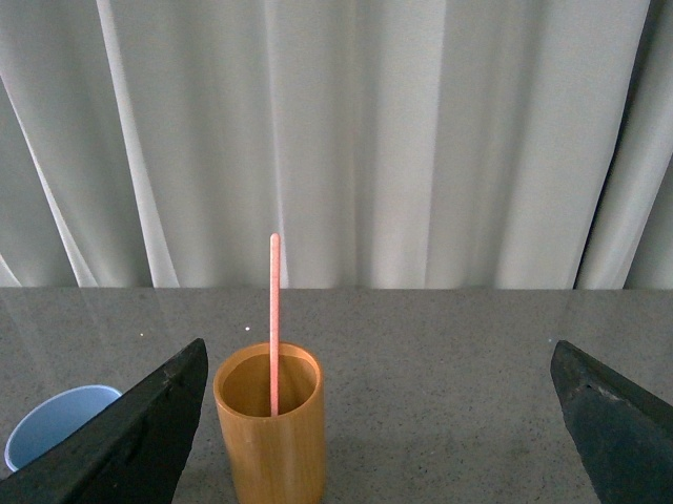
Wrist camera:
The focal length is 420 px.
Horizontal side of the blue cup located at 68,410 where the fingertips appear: right
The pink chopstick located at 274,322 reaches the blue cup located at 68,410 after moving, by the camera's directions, 164 millimetres to the left, 70 millimetres down and 2 millimetres back.
